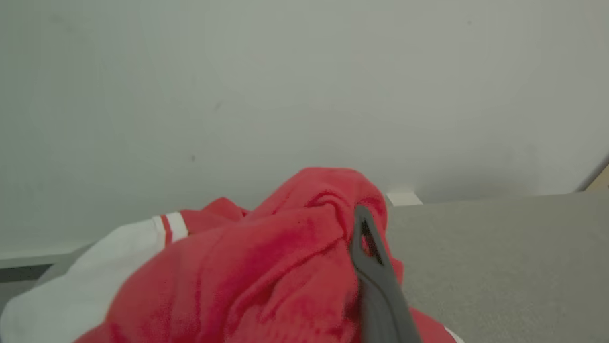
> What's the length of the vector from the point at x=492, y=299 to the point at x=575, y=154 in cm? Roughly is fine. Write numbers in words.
Seventy-three centimetres
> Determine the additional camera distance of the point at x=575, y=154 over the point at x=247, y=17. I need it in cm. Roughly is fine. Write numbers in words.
Thirty-two centimetres
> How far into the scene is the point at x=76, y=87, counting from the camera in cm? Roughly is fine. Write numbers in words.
Forty-two centimetres
